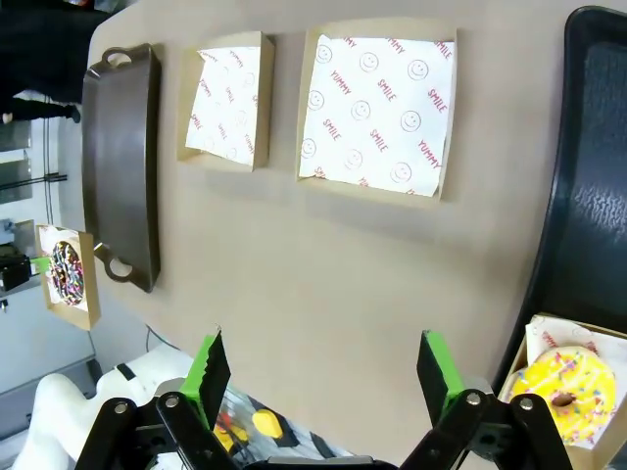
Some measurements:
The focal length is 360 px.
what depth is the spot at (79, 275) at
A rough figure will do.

Maybe 0.41 metres.

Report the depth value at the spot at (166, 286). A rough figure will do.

Around 0.53 metres.

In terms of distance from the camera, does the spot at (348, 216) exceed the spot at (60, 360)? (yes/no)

no

